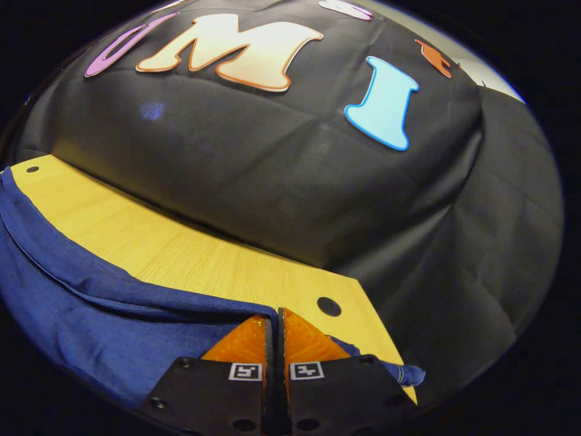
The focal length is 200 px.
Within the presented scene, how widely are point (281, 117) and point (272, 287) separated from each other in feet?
1.060

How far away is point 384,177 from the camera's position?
1.191ft

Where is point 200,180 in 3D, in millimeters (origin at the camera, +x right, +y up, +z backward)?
(-156, 75, -305)

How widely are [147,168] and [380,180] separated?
0.463 metres

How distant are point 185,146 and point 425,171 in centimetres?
52.8

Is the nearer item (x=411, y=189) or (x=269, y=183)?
(x=269, y=183)

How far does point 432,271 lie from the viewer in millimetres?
529

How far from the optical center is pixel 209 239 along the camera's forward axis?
35.7 centimetres

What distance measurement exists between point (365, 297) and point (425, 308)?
1.125 feet

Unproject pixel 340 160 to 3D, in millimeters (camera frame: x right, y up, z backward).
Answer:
(90, 116, -321)

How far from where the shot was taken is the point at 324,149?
1.008 ft

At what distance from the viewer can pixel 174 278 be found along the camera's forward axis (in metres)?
0.221

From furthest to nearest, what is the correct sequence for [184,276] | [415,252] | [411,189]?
[415,252] → [411,189] → [184,276]

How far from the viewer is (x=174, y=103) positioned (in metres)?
0.226

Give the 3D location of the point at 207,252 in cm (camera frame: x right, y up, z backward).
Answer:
(-14.8, -7.0, -31.7)

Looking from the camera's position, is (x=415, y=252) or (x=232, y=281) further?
(x=415, y=252)

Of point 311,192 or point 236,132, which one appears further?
point 311,192

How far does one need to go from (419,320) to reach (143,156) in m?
0.949

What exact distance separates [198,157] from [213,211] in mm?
118

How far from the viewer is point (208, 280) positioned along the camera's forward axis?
256 millimetres

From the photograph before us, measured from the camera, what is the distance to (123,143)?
23.7 cm

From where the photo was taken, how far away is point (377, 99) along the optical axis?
0.273 metres

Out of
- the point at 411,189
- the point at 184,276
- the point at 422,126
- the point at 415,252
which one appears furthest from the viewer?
the point at 415,252
